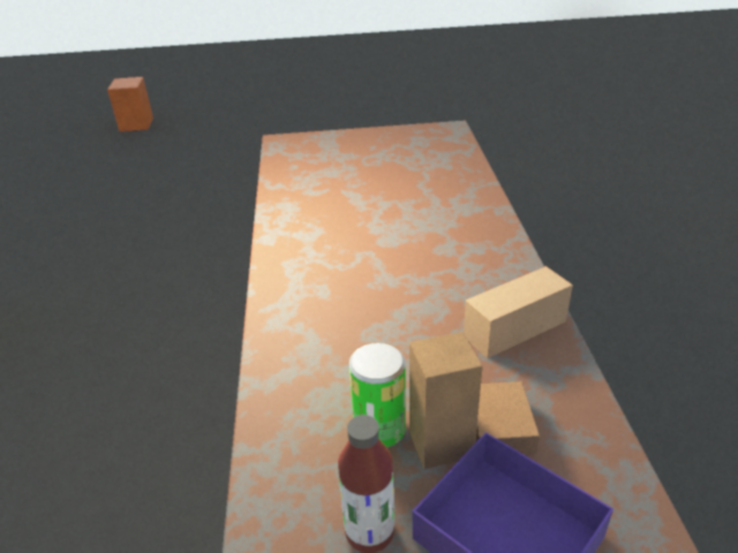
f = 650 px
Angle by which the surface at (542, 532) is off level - 0 deg
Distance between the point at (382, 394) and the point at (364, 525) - 5.7 inches
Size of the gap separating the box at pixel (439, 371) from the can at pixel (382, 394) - 0.2 inches
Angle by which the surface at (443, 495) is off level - 89 deg
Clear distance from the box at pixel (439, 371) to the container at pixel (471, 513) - 0.4 inches
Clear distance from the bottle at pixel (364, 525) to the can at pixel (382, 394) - 3.2 inches
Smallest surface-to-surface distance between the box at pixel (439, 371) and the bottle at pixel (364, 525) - 2.9 inches
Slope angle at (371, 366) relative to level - 0 deg
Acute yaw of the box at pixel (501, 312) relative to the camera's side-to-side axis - 30 deg
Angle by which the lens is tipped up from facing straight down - 54 deg
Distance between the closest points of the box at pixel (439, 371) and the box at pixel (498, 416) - 0.2 inches
